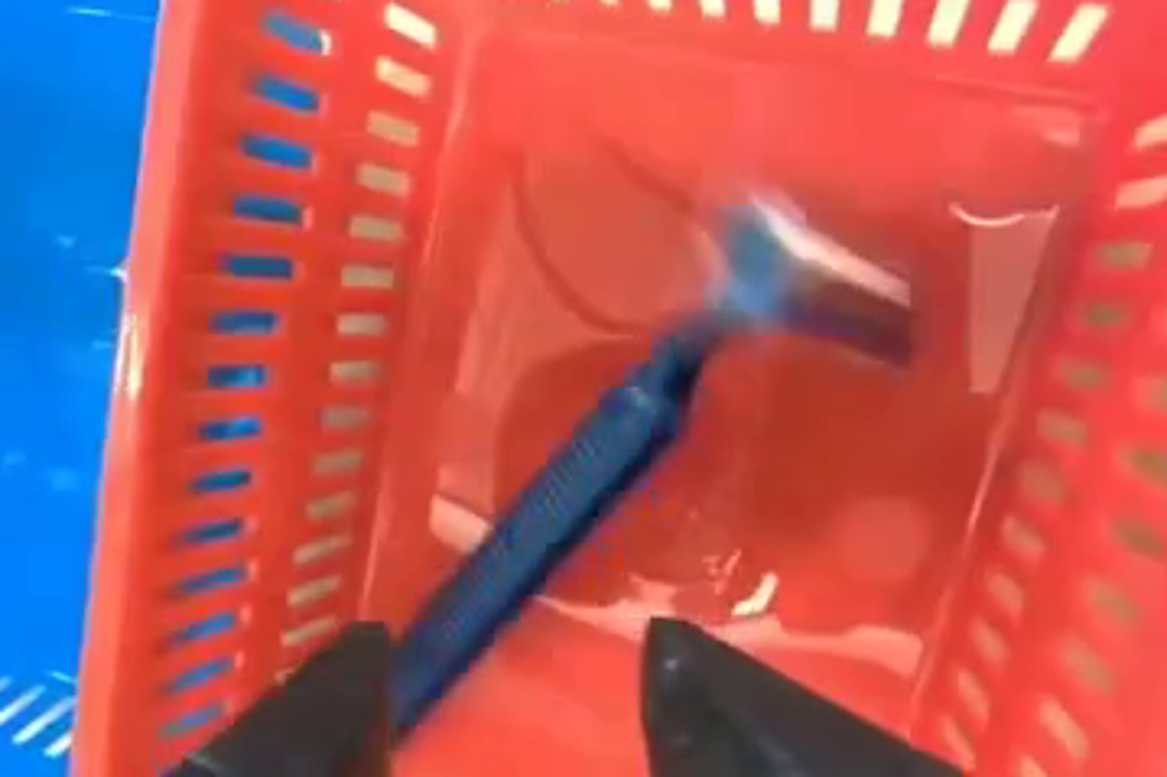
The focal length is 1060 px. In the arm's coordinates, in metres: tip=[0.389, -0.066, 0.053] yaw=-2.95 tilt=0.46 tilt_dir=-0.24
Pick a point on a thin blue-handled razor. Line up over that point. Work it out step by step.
Thin blue-handled razor: pixel (658, 411)
Going straight down, the gripper lands at: (660, 565)
Offset right in the picture ≈ -0.001 m
Offset up in the picture ≈ 0.024 m
Picture right, in the arm's axes = (cos(yaw), sin(yaw)) = (cos(-2.95), sin(-2.95)) = (-0.982, -0.190)
Picture up, in the arm's axes = (-sin(yaw), cos(yaw)) = (0.190, -0.982)
Move = offset right * picture right + offset up * picture up = -0.001 * (-0.982, -0.190) + 0.024 * (0.190, -0.982) = (0.006, -0.023) m
New position = tip + move = (0.389, -0.066) + (0.006, -0.023) = (0.395, -0.089) m
Length of the move = sqrt(0.006^2 + (-0.023)^2) = 0.024 m
Lined up before moving (within 0.02 m)? 0.024 >= 0.02, so no
